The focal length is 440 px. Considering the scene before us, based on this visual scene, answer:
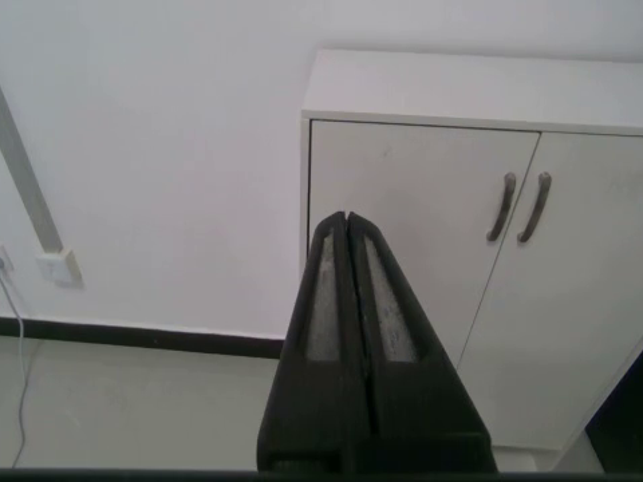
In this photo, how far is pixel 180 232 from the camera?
3.220 ft

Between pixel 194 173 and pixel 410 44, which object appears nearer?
pixel 410 44

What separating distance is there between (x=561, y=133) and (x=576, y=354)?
405mm

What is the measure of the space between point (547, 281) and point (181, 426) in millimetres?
875

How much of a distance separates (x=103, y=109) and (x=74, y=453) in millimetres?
779

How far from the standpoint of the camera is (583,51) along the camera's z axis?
2.404 ft

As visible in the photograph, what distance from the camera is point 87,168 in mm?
896

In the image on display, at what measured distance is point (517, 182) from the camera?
1.792ft

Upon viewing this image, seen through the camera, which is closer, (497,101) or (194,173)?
(497,101)

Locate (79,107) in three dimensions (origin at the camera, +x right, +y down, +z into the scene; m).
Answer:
(-0.461, -0.253, 0.820)

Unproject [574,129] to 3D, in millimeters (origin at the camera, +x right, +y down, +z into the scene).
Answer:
(286, -127, 504)

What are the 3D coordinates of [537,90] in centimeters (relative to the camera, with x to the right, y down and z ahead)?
(28.7, -20.0, 59.0)

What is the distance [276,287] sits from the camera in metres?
1.07

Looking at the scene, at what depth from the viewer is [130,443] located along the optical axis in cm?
100.9

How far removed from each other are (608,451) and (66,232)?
1.33 metres

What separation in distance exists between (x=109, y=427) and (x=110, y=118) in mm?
727

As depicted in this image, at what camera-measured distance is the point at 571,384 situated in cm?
77.2

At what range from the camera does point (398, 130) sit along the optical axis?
20.00 inches

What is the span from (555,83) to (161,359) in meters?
1.09

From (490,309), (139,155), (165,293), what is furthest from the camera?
(165,293)

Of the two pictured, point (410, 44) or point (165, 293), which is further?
point (165, 293)

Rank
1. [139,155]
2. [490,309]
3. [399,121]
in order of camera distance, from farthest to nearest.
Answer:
[139,155] → [490,309] → [399,121]

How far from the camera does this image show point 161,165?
0.89 meters
